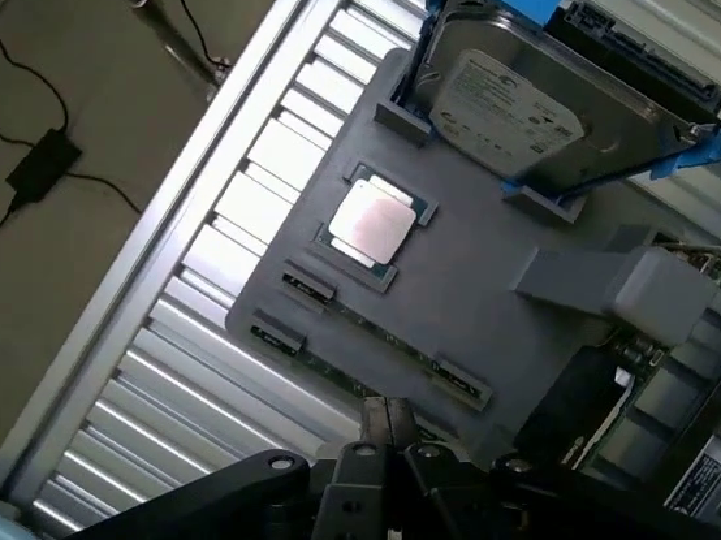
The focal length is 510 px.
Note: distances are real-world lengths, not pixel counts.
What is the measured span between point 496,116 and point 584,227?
12.2cm

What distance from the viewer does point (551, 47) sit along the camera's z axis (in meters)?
0.171

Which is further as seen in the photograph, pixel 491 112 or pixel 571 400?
pixel 571 400

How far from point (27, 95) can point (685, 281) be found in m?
1.370

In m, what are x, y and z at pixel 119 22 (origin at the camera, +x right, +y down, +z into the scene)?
(-0.552, -0.566, 1.139)

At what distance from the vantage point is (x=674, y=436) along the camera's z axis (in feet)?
1.054

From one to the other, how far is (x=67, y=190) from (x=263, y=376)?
1.060m

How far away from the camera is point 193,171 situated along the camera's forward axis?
1.057ft

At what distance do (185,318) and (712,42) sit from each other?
1.235ft

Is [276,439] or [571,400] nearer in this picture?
[571,400]

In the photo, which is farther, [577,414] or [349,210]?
[349,210]

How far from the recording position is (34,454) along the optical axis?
0.329 meters

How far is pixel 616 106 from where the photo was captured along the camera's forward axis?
0.581ft

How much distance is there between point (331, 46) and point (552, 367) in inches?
9.62

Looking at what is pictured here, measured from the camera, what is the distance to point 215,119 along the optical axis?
0.321m

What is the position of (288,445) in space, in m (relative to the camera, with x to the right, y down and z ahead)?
(-0.047, 0.114, 0.332)

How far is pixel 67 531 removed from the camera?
1.083 feet

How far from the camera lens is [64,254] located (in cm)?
116.1

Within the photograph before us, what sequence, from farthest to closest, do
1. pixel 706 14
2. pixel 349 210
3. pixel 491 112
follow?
pixel 706 14, pixel 349 210, pixel 491 112

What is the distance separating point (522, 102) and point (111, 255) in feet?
3.771

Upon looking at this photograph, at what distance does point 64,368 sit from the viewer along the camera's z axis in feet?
1.064

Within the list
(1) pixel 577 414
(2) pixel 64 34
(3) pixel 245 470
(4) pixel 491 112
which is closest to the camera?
(3) pixel 245 470

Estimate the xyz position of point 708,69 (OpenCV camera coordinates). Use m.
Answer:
(0.219, -0.126, 0.325)
